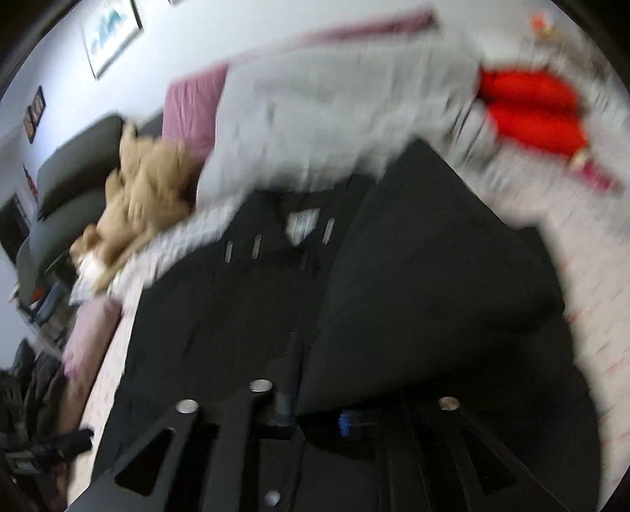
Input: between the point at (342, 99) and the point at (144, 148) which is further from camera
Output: the point at (144, 148)
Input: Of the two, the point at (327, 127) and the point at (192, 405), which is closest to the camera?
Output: the point at (192, 405)
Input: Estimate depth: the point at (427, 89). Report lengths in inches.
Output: 17.7 inches
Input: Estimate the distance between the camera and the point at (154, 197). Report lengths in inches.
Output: 19.7 inches
